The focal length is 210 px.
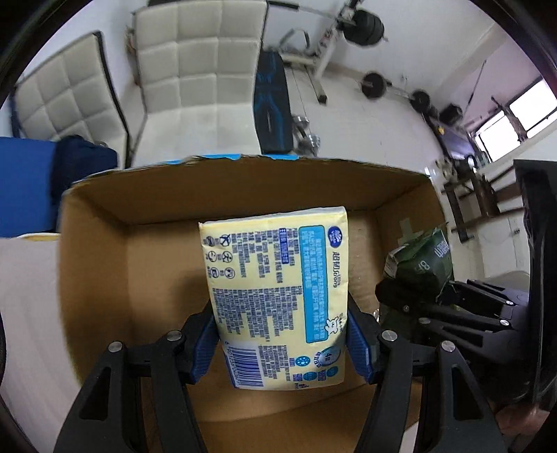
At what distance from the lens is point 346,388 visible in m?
0.218

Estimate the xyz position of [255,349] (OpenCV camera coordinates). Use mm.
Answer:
(-13, 59, 99)

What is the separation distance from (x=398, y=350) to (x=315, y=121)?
1.503 m

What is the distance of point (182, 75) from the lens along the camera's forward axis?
1.584ft

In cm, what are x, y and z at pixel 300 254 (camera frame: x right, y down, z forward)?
(0.9, 0.8, 9.2)

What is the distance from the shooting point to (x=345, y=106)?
4.742 ft

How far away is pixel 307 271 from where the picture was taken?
0.307ft

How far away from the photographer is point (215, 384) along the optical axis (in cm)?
18.8

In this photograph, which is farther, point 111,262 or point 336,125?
point 336,125

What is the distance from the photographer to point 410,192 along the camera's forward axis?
21.4 cm

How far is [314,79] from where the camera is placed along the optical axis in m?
1.395

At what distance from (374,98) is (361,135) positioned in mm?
605

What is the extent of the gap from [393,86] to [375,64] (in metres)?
0.399

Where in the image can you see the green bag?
[421, 264]

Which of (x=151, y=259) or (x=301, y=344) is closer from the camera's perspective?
(x=301, y=344)

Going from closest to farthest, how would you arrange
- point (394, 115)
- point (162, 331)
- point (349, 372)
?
point (162, 331) → point (349, 372) → point (394, 115)

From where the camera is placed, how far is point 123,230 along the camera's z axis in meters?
0.185

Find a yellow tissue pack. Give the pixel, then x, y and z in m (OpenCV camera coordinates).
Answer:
(279,296), at (-0.001, 0.028, 0.095)

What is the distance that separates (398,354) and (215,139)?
715mm

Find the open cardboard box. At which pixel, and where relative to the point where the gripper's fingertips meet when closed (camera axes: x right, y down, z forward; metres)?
[104,244], offset (-0.160, -0.027, 0.014)
